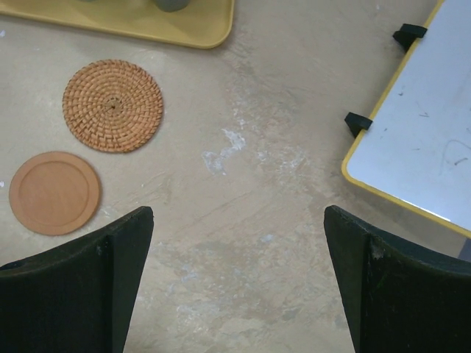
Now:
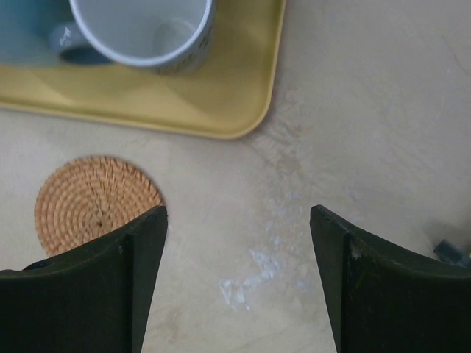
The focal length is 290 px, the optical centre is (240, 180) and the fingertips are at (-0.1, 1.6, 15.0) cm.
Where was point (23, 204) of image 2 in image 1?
[53, 93]
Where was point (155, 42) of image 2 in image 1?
out of view
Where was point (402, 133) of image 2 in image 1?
[316, 53]
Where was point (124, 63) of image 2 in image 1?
out of view
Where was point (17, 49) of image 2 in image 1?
out of view
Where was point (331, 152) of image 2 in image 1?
[273, 63]
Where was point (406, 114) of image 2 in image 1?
[316, 42]
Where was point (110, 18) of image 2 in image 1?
out of view
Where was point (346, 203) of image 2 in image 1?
[286, 97]
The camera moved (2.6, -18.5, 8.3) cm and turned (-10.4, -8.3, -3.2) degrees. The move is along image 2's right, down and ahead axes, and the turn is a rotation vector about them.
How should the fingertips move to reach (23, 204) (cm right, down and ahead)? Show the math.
Same point in image 1: (53, 93)
Lens distortion: small
With the camera's turn undone = (53, 93) rotated by (10.4, 8.3, 3.2) degrees = (103, 32)
Parallax in y = 32 - 204 = -172 px
Pixels from centre = 32 - 180 = -148 px
Depth = (focal length * move down - pixels from centre * move ahead) / parallax = (290 * (-18.5) - (-148) * 8.3) / (-172) = (-5365 - (-1228.4)) / (-172) = -4136.6 / (-172) = 24.1 cm
Right of the camera ~ -18.4 cm
Down from the camera ~ 2.0 cm
Offset = (right, down, depth) - fingertips = (-18.4, 2.0, 24.1) - (-0.1, 1.6, 15.0) = (-18.3, 0.4, 9.1) cm
Between the fingers? no
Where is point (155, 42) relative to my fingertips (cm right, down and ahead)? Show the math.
Same point in image 1: out of view, so can't triangulate
Estimated depth ~ 21.5 cm
Right of the camera ~ -6.4 cm
Down from the camera ~ -10.4 cm
Offset = (right, down, depth) - fingertips = (-6.4, -10.4, 21.5) - (-0.1, 1.6, 15.0) = (-6.3, -12.0, 6.5) cm
Between the fingers? no
